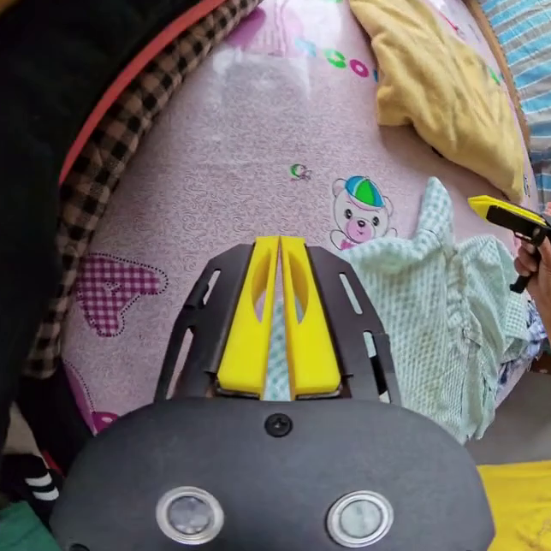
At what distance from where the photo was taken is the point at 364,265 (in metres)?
0.319

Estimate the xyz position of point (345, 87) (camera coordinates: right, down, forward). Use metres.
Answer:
(0.122, -0.314, 0.320)

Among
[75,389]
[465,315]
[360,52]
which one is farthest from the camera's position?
[465,315]

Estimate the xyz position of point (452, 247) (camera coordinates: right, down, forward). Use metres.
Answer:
(0.336, -0.043, 0.385)

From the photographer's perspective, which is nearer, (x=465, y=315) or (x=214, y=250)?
(x=214, y=250)

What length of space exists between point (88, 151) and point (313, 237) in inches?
10.82

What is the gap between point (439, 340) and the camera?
43.9cm

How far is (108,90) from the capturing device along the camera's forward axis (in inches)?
4.72

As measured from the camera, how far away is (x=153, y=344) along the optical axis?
25.9 cm

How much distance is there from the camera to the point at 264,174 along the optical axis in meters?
0.289

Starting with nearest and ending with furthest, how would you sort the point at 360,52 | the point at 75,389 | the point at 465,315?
the point at 75,389
the point at 360,52
the point at 465,315

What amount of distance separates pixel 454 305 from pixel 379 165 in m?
0.360

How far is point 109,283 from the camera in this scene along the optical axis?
9.44 inches

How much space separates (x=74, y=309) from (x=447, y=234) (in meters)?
0.556

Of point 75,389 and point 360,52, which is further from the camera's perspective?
point 360,52

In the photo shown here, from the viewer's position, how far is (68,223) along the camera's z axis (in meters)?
0.163

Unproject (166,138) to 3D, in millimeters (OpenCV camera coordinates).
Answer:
(-131, -160, 239)

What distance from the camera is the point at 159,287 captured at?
0.254 m

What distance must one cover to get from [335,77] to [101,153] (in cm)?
37.7

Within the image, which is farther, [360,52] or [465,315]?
[465,315]

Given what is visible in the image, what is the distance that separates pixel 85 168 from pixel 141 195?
0.267ft

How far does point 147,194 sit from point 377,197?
334 millimetres

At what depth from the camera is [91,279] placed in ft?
0.762
